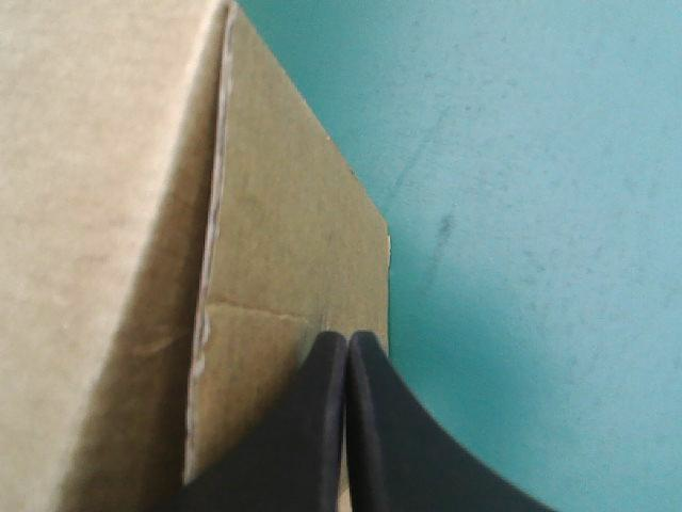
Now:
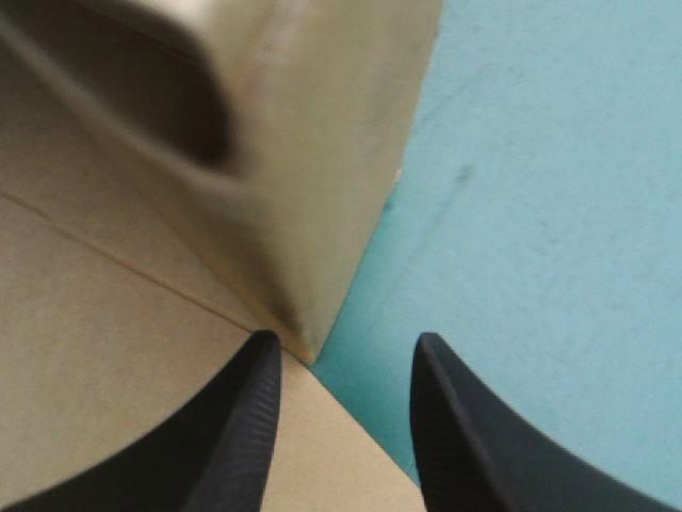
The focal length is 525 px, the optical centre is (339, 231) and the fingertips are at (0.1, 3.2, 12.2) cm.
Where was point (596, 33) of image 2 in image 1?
[547, 42]
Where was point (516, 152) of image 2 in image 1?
[489, 189]
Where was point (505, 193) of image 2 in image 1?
[487, 233]
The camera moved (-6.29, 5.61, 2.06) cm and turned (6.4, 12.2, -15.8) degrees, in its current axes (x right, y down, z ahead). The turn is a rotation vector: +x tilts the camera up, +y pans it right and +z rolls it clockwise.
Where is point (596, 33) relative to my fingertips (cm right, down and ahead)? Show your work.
Same point in image 1: (547, 42)
Lens distortion: small
With the camera's turn undone = (547, 42) rotated by (-6.4, -12.2, 15.8) degrees = (455, 158)
Shift in x = 455 - 596 = -141 px
Pixels from centre = 455 - 339 = 116 px
Depth = (focal length · move right - pixels from centre · move ahead) / shift = (525 · (-6.29) - 116 · 2.06) / (-141) = (-3302.25 - 238.96) / (-141) = -3541.21 / (-141) = 25.1 cm
Right of the camera ≈ 12.1 cm
Down from the camera ≈ -9.3 cm
From the fingertips = (right, down, depth) - fingertips = (12.1, -9.3, 25.1) - (0.1, 3.2, 12.2) = (12.0, -12.5, 12.9) cm
Would the fingertips close on that exact spot? no
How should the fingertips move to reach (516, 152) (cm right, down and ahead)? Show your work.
Same point in image 1: (489, 189)
Lens distortion: small
With the camera's turn undone = (489, 189) rotated by (-6.4, -12.2, 15.8) degrees = (372, 274)
Shift in x = 372 - 516 = -144 px
Pixels from centre = 372 - 339 = 33 px
Depth = (focal length · move right - pixels from centre · move ahead) / shift = (525 · (-6.29) - 33 · 2.06) / (-144) = (-3302.25 - 67.98) / (-144) = -3370.23 / (-144) = 23.4 cm
Right of the camera = (x - centre x) · depth / focal length = (516 - 339) · 23.4 / 525 = 7.9 cm
Down from the camera = (y - centre y) · depth / focal length = (152 - 231) · 23.4 / 525 = -3.5 cm
From the fingertips = (right, down, depth) - fingertips = (7.9, -3.5, 23.4) - (0.1, 3.2, 12.2) = (7.8, -6.7, 11.2) cm
Would the fingertips close on that exact spot? no
